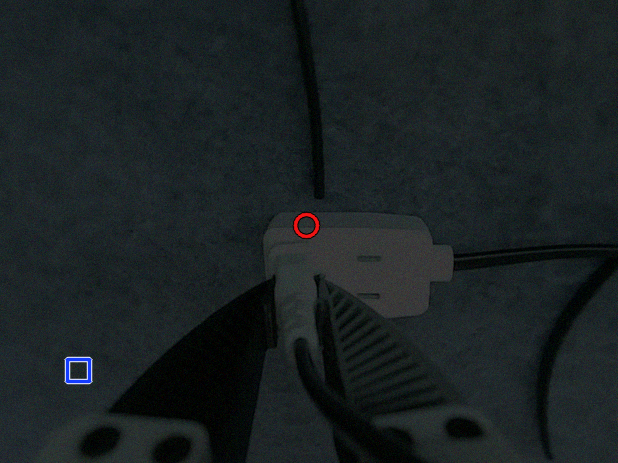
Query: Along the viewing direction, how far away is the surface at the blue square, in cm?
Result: 20.5 centimetres
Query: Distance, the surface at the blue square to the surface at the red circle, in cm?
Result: 13.7 centimetres
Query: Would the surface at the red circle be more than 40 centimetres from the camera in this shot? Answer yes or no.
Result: no
